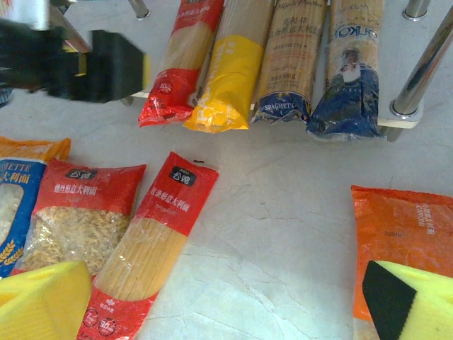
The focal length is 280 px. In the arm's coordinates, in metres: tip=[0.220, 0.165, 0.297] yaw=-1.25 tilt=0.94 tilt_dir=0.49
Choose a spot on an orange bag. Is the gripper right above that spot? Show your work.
Orange bag: at (405, 227)
Going straight down, the gripper lands at: (279, 300)
Gap right in the picture ≈ 0.144 m
Gap up in the picture ≈ 0.068 m
Picture right, in the arm's axes = (cos(yaw), sin(yaw)) = (cos(-1.25), sin(-1.25)) = (0.315, -0.949)
Picture up, in the arm's axes = (-sin(yaw), cos(yaw)) = (0.949, 0.315)
Move = gap right × picture right + gap up × picture up = 0.144 × (0.315, -0.949) + 0.068 × (0.949, 0.315) = (0.110, -0.115) m
Target = tip + move = (0.220, 0.165) + (0.110, -0.115) = (0.330, 0.050) m
Distance to move = √(0.110² + (-0.115)²) = 0.159 m
Lined up (within 0.02 m)? 0.159 ≥ 0.02, so no
